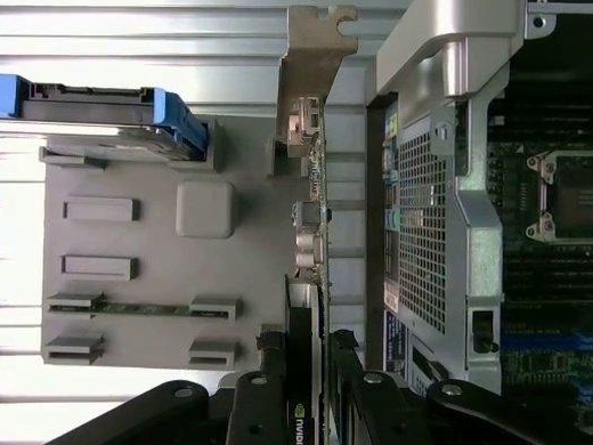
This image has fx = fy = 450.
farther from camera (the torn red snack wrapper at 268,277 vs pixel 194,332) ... Not found
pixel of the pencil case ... Pencil case not visible
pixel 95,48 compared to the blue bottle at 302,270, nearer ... Not in this picture
